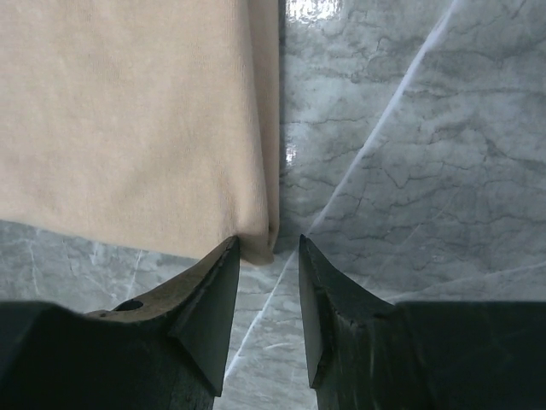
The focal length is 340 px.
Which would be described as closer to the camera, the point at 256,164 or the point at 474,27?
the point at 474,27

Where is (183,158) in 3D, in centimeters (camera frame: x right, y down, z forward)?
(-4.1, -1.9, 14.4)

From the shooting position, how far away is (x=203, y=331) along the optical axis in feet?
0.29

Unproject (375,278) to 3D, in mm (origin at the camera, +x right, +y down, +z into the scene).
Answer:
(43, 34, 149)

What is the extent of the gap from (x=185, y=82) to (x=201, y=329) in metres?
0.09

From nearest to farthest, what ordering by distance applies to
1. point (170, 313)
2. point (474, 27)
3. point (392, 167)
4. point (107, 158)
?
point (170, 313) < point (474, 27) < point (392, 167) < point (107, 158)

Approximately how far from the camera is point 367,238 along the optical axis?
0.14 meters

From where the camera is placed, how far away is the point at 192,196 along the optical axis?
150mm

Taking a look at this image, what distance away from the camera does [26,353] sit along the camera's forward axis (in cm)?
3.2

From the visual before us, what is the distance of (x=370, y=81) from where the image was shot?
0.12 meters

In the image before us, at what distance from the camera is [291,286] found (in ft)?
0.55

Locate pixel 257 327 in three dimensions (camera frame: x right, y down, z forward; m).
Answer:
(-0.013, 0.069, 0.186)

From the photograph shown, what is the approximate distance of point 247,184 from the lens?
13.9cm

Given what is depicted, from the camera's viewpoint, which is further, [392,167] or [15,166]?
[15,166]

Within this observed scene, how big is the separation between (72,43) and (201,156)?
0.07 meters

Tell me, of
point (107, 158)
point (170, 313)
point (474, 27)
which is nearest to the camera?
point (170, 313)

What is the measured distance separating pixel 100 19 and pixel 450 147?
0.14 m

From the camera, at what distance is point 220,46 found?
0.12 meters

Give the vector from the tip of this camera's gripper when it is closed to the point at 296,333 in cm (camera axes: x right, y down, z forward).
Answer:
(1.4, 5.1, 2.9)

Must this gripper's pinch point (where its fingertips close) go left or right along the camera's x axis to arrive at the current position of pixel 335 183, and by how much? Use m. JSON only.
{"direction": "right", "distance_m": 0.028}

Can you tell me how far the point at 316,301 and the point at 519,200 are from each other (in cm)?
8.7

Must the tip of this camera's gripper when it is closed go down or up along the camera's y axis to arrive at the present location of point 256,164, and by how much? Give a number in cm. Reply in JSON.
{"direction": "up", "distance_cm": 3.4}

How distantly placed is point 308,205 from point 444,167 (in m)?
0.06

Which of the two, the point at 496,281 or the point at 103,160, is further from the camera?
the point at 103,160

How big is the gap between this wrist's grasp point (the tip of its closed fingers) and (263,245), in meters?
0.003

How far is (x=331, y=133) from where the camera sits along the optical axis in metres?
0.13

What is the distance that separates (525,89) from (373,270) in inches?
3.40
